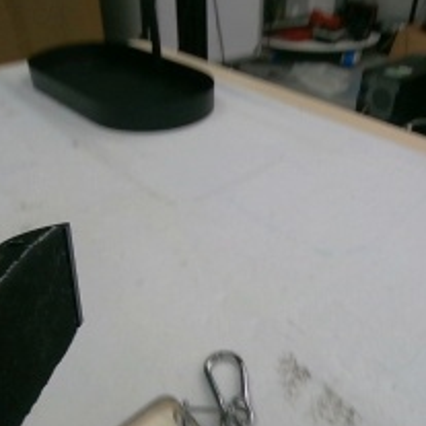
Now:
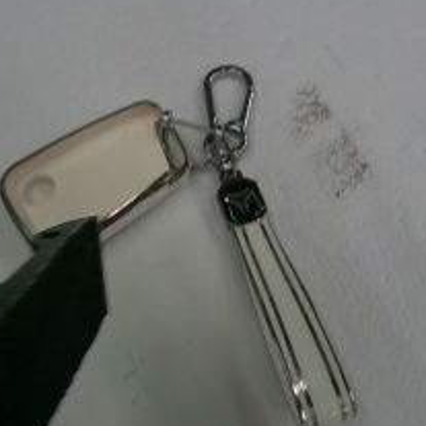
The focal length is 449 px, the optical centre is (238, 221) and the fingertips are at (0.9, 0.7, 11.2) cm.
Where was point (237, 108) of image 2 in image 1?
[236, 385]
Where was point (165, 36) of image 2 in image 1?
[162, 338]
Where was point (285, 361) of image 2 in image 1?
out of view
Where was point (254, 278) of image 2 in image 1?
out of view
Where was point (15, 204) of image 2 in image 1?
out of view
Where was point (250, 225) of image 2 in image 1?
out of view
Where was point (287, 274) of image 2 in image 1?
out of view
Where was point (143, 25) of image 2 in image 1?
[142, 333]
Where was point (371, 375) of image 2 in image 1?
out of view
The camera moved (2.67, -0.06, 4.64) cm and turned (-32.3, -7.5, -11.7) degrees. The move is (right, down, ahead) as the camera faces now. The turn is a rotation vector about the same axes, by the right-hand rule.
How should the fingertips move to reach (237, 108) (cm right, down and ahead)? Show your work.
Same point in image 1: (236, 385)
Lens distortion: small
With the camera's turn undone = (236, 385) rotated by (32.3, 7.5, 11.7) degrees = (289, 128)
Parallax in x = 289 − 237 = 52 px
Pixels from centre = 289 − 238 = 51 px
Depth = (focal length × move right − pixels from centre × move ahead) ÷ parallax = (449 × 2.67 − 51 × 4.64) ÷ 52 = (1198.83 − 236.64) ÷ 52 = 962.19 ÷ 52 = 18.5 cm
Right of the camera = (x − centre x) × depth ÷ focal length = (237 − 238) × 18.5 ÷ 449 = 0.0 cm
Down from the camera = (y − centre y) × depth ÷ focal length = (108 − 221) × 18.5 ÷ 449 = -4.7 cm
From the fingertips = (right, down, depth) − fingertips = (0.0, -4.7, 18.5) − (0.9, 0.7, 11.2) = (-0.9, -5.4, 7.3) cm
Between the fingers? no
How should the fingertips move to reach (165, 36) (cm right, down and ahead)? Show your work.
Same point in image 1: (162, 338)
Lens distortion: small
With the camera's turn undone = (162, 338) rotated by (32.3, 7.5, 11.7) degrees = (226, 67)
Parallax in x = 226 − 165 = 61 px
Pixels from centre = 226 − 238 = -12 px
Depth = (focal length × move right − pixels from centre × move ahead) ÷ parallax = (449 × 2.67 − (-12) × 4.64) ÷ 61 = (1198.83 − (-55.68)) ÷ 61 = 1254.51 ÷ 61 = 20.6 cm
Right of the camera = (x − centre x) × depth ÷ focal length = (165 − 238) × 20.6 ÷ 449 = -3.3 cm
Down from the camera = (y − centre y) × depth ÷ focal length = (36 − 221) × 20.6 ÷ 449 = -8.5 cm
From the fingertips = (right, down, depth) − fingertips = (-3.3, -8.5, 20.6) − (0.9, 0.7, 11.2) = (-4.2, -9.2, 9.4) cm
Between the fingers? no
